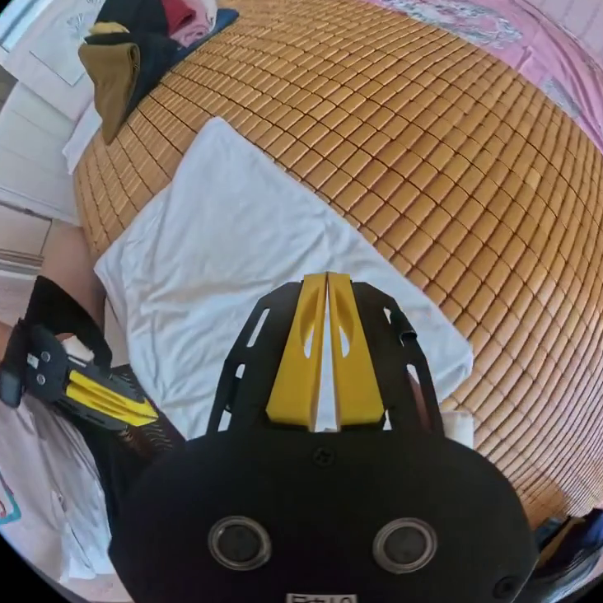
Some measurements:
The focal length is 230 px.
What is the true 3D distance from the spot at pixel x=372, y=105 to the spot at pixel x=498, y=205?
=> About 0.201 m
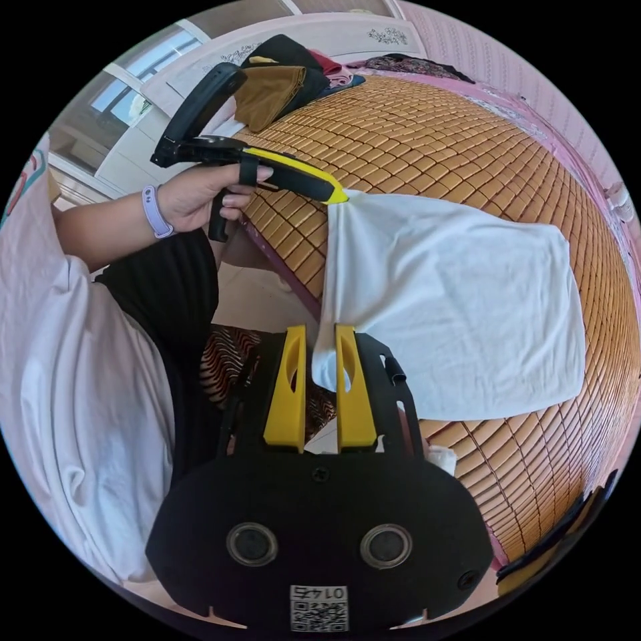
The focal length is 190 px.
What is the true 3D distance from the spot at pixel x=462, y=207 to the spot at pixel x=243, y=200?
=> About 0.243 m
